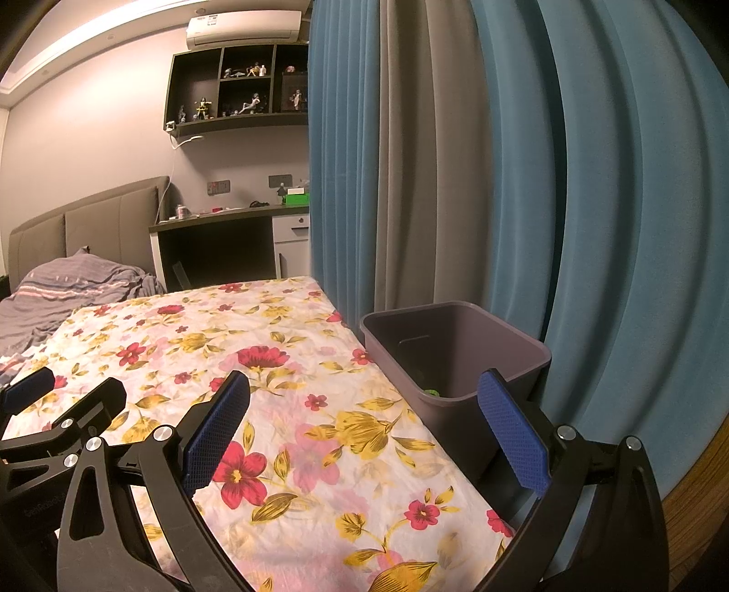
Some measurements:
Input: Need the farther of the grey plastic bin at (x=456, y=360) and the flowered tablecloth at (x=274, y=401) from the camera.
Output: The grey plastic bin.
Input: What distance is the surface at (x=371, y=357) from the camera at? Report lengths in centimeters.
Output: ~41.3 cm.
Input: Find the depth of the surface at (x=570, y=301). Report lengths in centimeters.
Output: ~29.0 cm.
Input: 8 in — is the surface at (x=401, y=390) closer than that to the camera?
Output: Nope.
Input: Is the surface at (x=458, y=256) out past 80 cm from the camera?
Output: Nope.
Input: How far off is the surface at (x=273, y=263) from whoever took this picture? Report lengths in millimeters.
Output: ~1564 mm.
